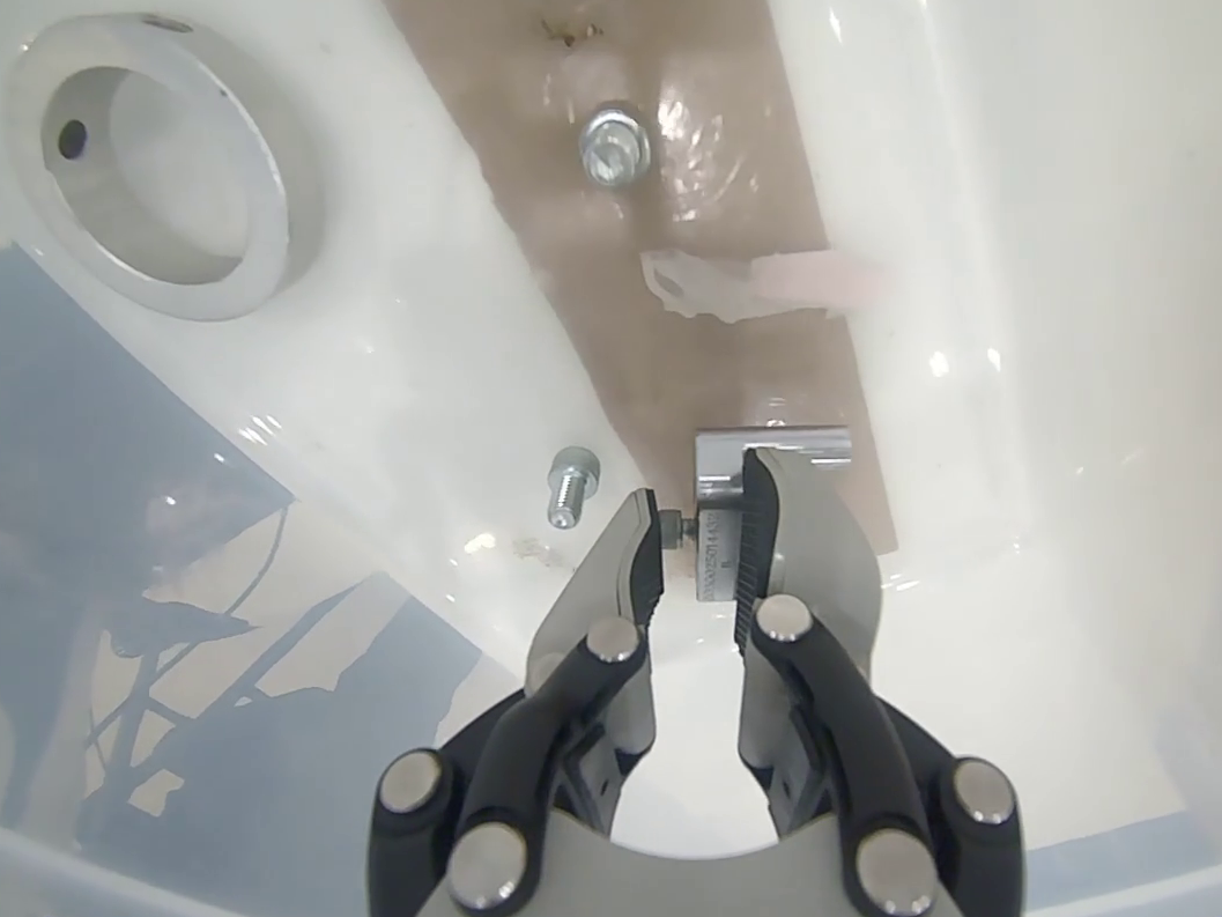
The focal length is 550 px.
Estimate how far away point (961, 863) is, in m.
0.062
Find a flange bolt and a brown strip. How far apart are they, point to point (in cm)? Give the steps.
Flange bolt: pixel (613, 149), depth: about 9.7 cm
Brown strip: pixel (698, 370), depth: about 13.1 cm
Gap in the image plane: about 3.7 cm
Depth gap = 13.1 - 9.7 = 3.4 cm
Straight-line distance = sqrt(gap in the image plane^2 + depth gap^2) = sqrt(3.7^2 + 3.4^2) = 5.0 cm
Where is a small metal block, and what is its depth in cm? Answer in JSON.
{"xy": [716, 526], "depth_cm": 12.9}
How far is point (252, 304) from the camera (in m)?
0.099
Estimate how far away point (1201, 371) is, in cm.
14.2
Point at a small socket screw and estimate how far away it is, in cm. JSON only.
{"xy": [564, 482], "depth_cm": 13.7}
